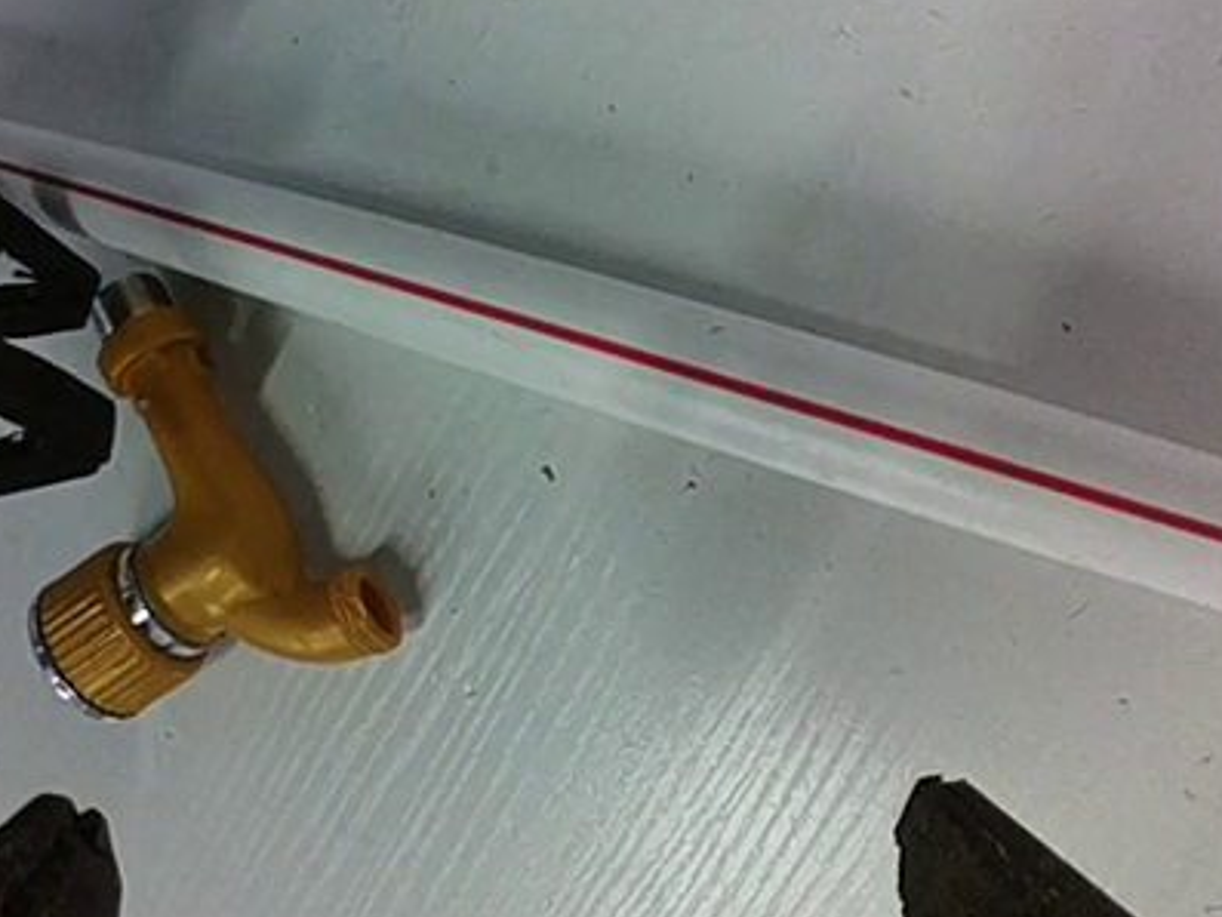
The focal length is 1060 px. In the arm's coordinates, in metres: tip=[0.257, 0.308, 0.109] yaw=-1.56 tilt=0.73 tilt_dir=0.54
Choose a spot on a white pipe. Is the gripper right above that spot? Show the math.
White pipe: at (1069, 487)
Where the gripper would land: (752, 668)
Gap right in the image: about 0.061 m
Gap up in the image: about 0.033 m
Image right, in the arm's axes = (cos(yaw), sin(yaw)) = (cos(-1.56), sin(-1.56)) = (0.011, -1.000)
Image up, in the arm's axes = (-sin(yaw), cos(yaw)) = (1.000, 0.011)
Move = gap right * image right + gap up * image up = 0.061 * (0.011, -1.000) + 0.033 * (1.000, 0.011) = (0.034, -0.061) m
Goal = tip + move = (0.257, 0.308) + (0.034, -0.061) = (0.291, 0.247) m
Length of the move = sqrt(0.034^2 + (-0.061)^2) = 0.070 m
Lined up (within 0.02 m)? 0.070 >= 0.02, so no
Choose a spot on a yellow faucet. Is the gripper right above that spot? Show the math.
Yellow faucet: at (127, 626)
Where the gripper would land: (752, 668)
Gap right in the image: about -0.134 m
Gap up in the image: about 0.004 m
Image right, in the arm's axes = (cos(yaw), sin(yaw)) = (cos(-1.56), sin(-1.56)) = (0.011, -1.000)
Image up, in the arm's axes = (-sin(yaw), cos(yaw)) = (1.000, 0.011)
Move = gap right * image right + gap up * image up = -0.134 * (0.011, -1.000) + 0.004 * (1.000, 0.011) = (0.003, 0.134) m
Goal = tip + move = (0.257, 0.308) + (0.003, 0.134) = (0.260, 0.442) m
Length of the move = sqrt(0.003^2 + 0.134^2) = 0.134 m
Lined up (within 0.02 m)? 0.134 >= 0.02, so no
